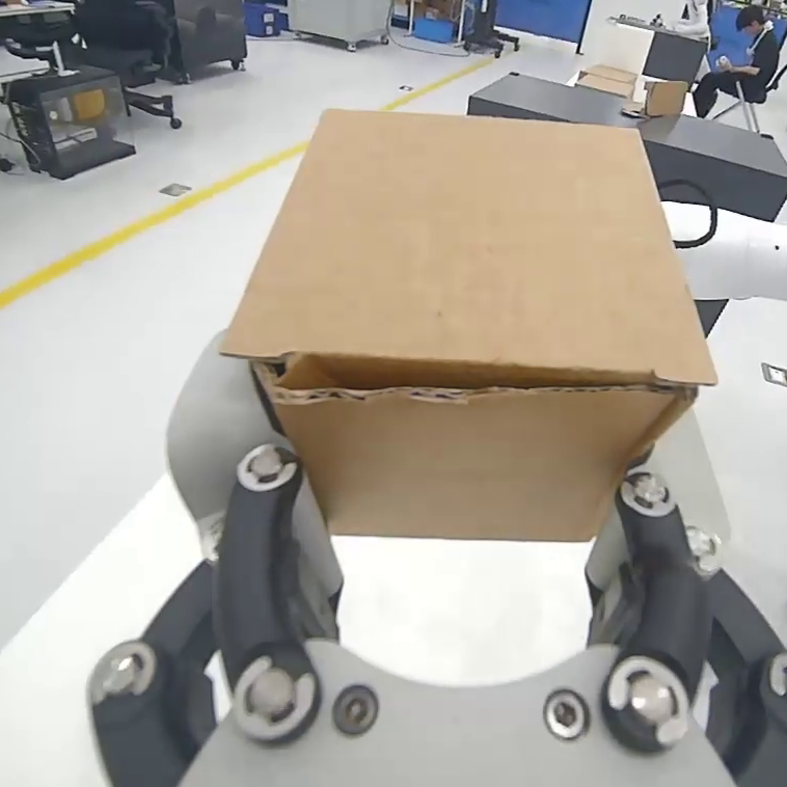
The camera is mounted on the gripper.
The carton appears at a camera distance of 8.2 cm.
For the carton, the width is 8.0 cm.
